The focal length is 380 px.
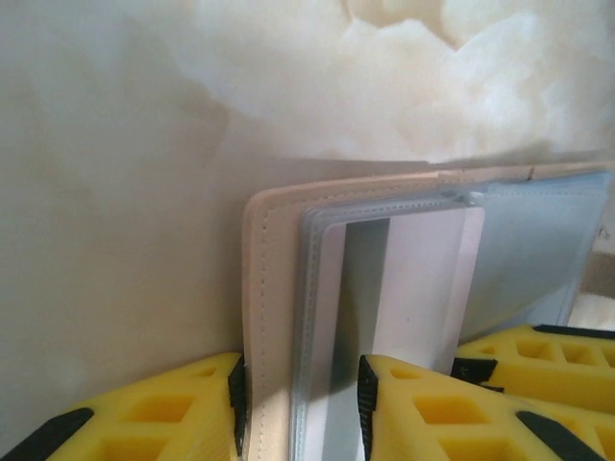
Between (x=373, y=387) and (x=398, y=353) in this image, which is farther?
(x=398, y=353)

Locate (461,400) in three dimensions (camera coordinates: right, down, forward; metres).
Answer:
(0.029, 0.031, 0.069)

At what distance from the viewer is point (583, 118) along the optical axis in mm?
137

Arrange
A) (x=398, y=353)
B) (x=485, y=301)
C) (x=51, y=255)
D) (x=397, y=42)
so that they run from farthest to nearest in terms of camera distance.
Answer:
1. (x=485, y=301)
2. (x=398, y=353)
3. (x=397, y=42)
4. (x=51, y=255)

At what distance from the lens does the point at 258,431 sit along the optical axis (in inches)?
3.76

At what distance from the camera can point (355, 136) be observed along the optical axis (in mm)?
89

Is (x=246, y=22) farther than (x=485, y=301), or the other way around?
(x=485, y=301)

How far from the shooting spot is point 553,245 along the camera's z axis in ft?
0.474

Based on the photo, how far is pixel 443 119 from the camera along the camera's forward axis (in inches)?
4.02

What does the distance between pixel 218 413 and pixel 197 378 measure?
0.036 feet

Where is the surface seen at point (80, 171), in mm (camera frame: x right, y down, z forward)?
(-38, -11, 64)

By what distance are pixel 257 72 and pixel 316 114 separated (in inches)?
0.63

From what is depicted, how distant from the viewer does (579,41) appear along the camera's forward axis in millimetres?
122

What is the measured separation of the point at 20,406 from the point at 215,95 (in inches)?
2.72

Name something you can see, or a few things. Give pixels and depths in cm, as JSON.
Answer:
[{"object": "card holder", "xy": [261, 288], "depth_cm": 8.3}]

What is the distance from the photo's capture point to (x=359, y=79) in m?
0.086

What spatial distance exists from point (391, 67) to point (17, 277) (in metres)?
0.087

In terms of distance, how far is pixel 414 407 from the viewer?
0.065m
